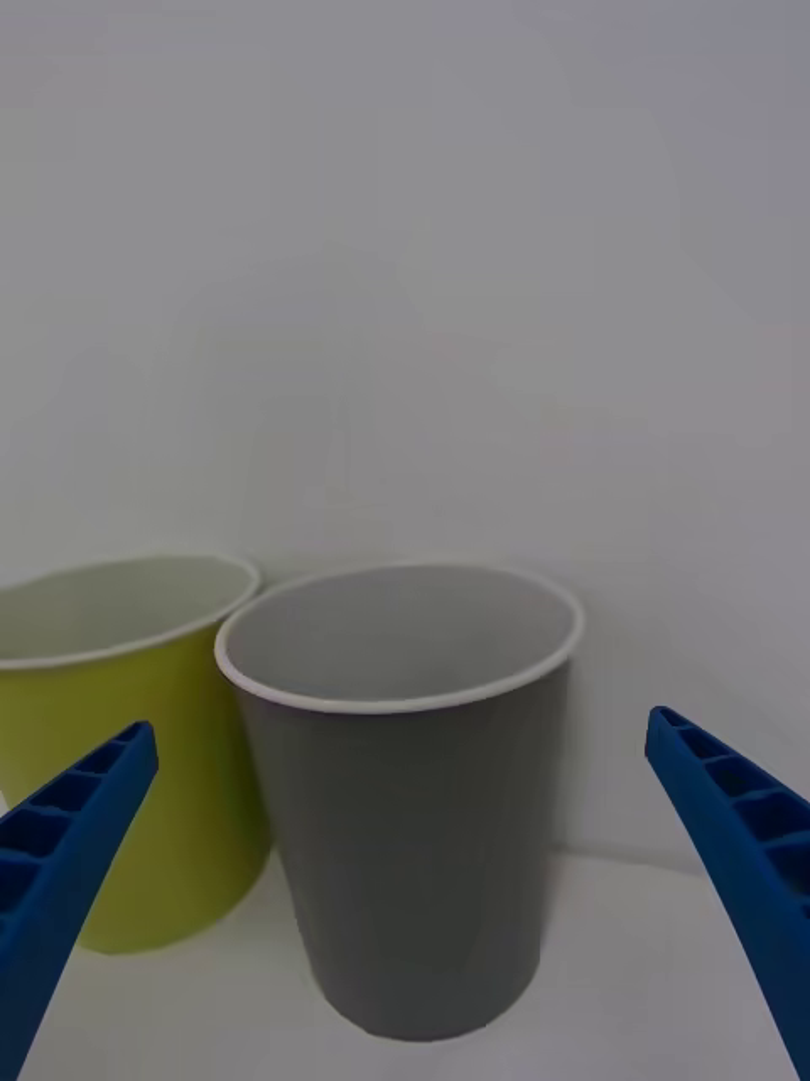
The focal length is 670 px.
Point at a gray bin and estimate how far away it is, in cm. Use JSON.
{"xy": [405, 764], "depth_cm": 30.2}
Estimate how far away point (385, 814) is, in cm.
31.6
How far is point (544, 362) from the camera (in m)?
0.42
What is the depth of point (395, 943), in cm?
35.0
